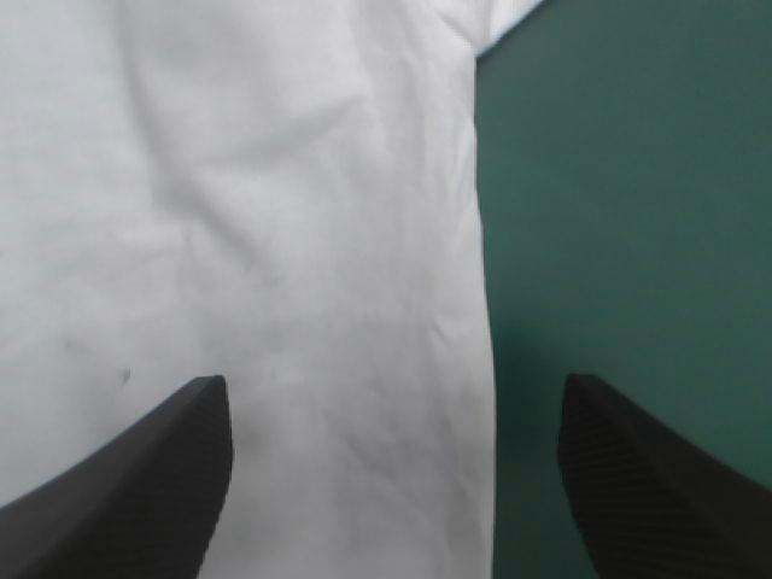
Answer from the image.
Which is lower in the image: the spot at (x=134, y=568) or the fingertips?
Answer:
the spot at (x=134, y=568)
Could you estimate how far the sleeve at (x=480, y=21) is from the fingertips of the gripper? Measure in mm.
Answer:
101
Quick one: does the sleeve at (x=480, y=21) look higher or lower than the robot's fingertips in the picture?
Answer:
higher
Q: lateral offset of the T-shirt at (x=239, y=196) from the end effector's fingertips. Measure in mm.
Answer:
38 left
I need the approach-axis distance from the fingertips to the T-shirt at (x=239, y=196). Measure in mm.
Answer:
44
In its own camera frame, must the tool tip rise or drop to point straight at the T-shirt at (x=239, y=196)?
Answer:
up
